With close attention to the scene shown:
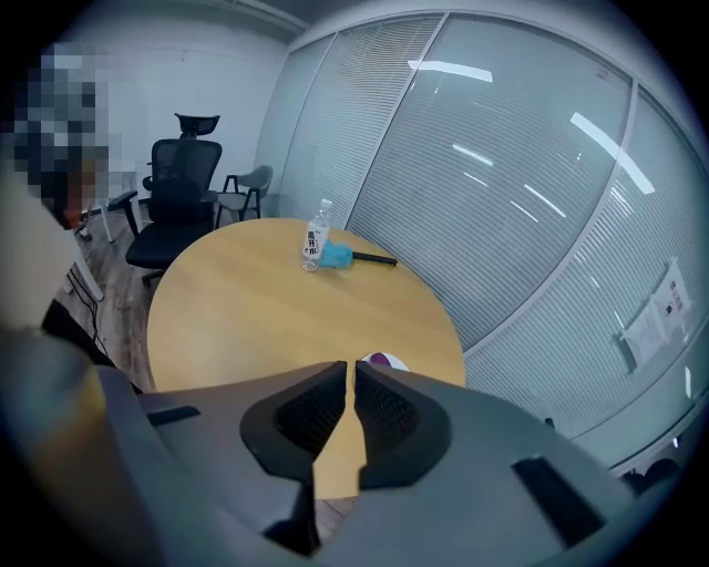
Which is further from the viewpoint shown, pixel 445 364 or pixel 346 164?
pixel 346 164

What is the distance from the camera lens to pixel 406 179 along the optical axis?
807 mm

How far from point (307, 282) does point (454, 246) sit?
69.6 cm

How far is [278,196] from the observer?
169.1 cm

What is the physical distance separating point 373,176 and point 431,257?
59.7cm

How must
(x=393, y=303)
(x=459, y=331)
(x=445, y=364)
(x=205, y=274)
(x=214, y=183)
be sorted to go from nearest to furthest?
(x=205, y=274)
(x=445, y=364)
(x=393, y=303)
(x=459, y=331)
(x=214, y=183)

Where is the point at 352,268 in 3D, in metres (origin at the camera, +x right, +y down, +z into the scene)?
(-0.009, -0.049, 0.661)

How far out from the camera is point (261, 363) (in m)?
0.282

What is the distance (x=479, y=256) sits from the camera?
67.2 centimetres

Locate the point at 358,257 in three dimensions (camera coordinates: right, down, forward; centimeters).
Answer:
(1.4, -10.1, 71.7)

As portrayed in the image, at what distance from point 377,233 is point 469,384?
1.105 meters

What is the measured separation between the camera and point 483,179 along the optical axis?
570 millimetres

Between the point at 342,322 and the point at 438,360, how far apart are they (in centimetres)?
31.9

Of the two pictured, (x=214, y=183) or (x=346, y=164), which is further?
(x=214, y=183)

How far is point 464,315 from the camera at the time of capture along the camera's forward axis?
77.0cm

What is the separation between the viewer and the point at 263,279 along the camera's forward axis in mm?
440

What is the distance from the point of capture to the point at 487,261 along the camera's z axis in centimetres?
65.0

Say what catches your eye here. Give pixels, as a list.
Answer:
- eggplant (378,361)
